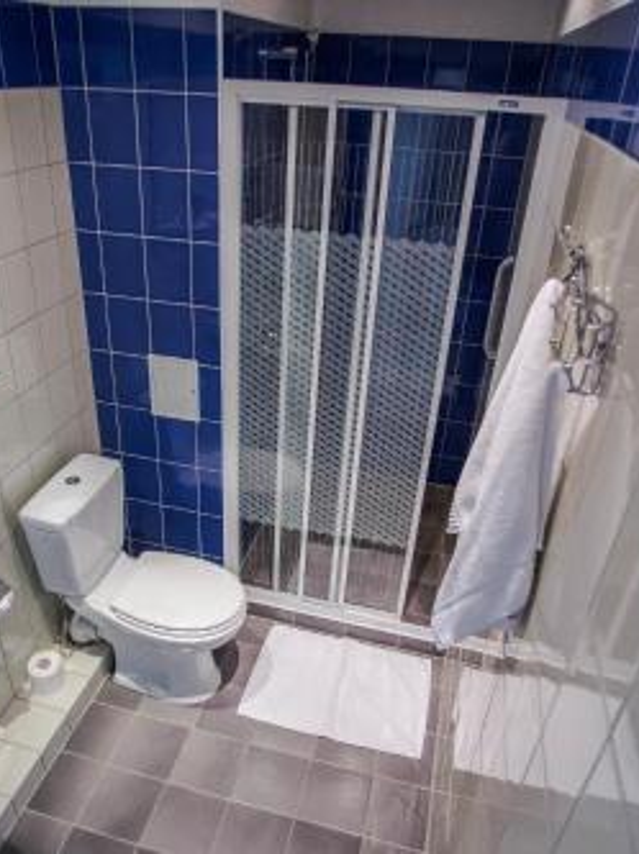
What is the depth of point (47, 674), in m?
2.295
